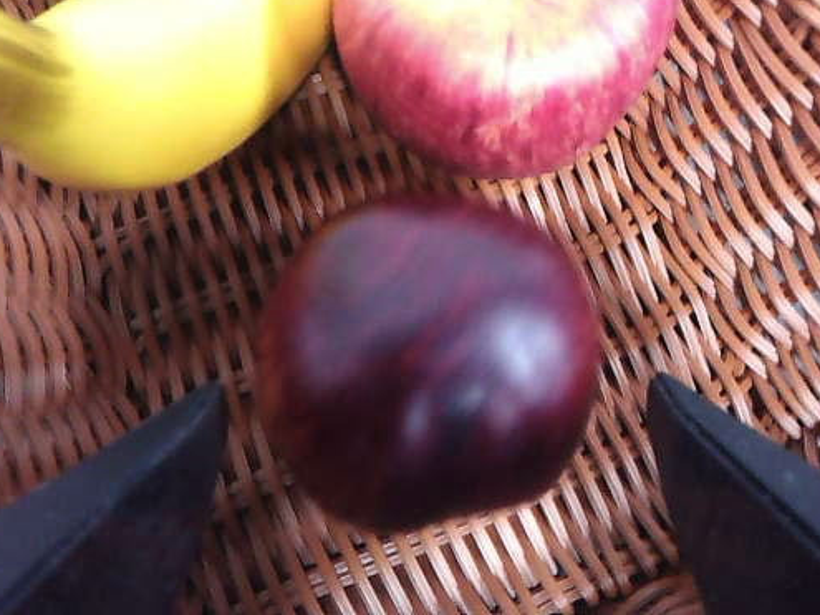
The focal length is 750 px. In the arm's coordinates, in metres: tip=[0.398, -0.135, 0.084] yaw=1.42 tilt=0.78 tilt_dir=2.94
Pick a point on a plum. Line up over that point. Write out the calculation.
Plum: pixel (429, 358)
Going straight down, the gripper lands at: (445, 399)
Error right in the image ≈ -0.004 m
Error up in the image ≈ 0.004 m
Image right, in the arm's axes = (cos(yaw), sin(yaw)) = (cos(1.42), sin(1.42)) = (0.150, 0.989)
Image up, in the arm's axes = (-sin(yaw), cos(yaw)) = (-0.989, 0.150)
Move = error right × image right + error up × image up = -0.004 × (0.150, 0.989) + 0.004 × (-0.989, 0.150) = (-0.005, -0.003) m
New position = tip + move = (0.398, -0.135) + (-0.005, -0.003) = (0.393, -0.138) m
Distance to move = √((-0.005)² + (-0.003)²) = 0.006 m
Lined up to begin with (within 0.02 m)? 0.006 < 0.02, so yes
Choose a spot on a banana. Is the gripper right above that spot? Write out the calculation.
Banana: pixel (146, 68)
Going straight down, the gripper lands at: (445, 399)
Error right in the image ≈ -0.051 m
Error up in the image ≈ 0.052 m
Image right, in the arm's axes = (cos(yaw), sin(yaw)) = (cos(1.42), sin(1.42)) = (0.150, 0.989)
Image up, in the arm's axes = (-sin(yaw), cos(yaw)) = (-0.989, 0.150)
Move = error right × image right + error up × image up = -0.051 × (0.150, 0.989) + 0.052 × (-0.989, 0.150) = (-0.059, -0.043) m
New position = tip + move = (0.398, -0.135) + (-0.059, -0.043) = (0.339, -0.178) m
Distance to move = √((-0.059)² + (-0.043)²) = 0.073 m
Lined up (within 0.02 m)? 0.073 ≥ 0.02, so no
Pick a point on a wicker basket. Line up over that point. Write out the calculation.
Wicker basket: pixel (761, 201)
Going straight down, the gripper lands at: (445, 399)
Error right in the image ≈ 0.070 m
Error up in the image ≈ 0.047 m
Image right, in the arm's axes = (cos(yaw), sin(yaw)) = (cos(1.42), sin(1.42)) = (0.150, 0.989)
Image up, in the arm's axes = (-sin(yaw), cos(yaw)) = (-0.989, 0.150)
Move = error right × image right + error up × image up = 0.070 × (0.150, 0.989) + 0.047 × (-0.989, 0.150) = (-0.036, 0.076) m
New position = tip + move = (0.398, -0.135) + (-0.036, 0.076) = (0.362, -0.059) m
Distance to move = √((-0.036)² + 0.076²) = 0.084 m
Lined up to begin with (within 0.02 m)? 0.084 ≥ 0.02, so no
